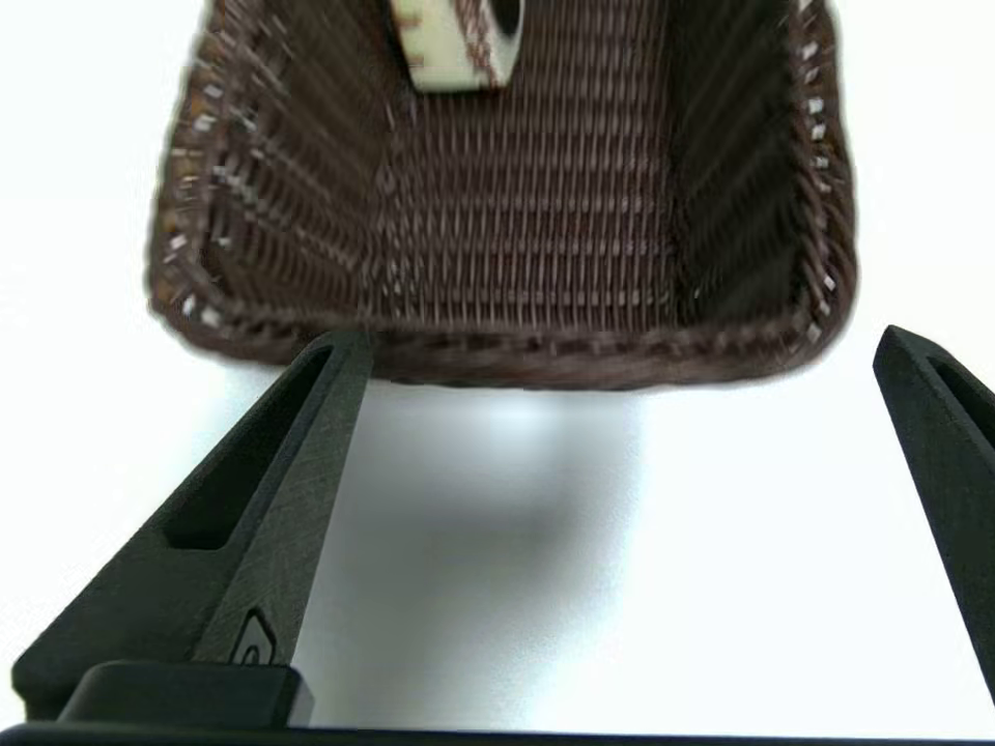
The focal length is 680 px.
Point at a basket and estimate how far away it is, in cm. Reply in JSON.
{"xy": [572, 231], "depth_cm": 29.5}
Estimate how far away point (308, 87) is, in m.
0.238
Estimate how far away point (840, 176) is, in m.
0.194
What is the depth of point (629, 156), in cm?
30.9
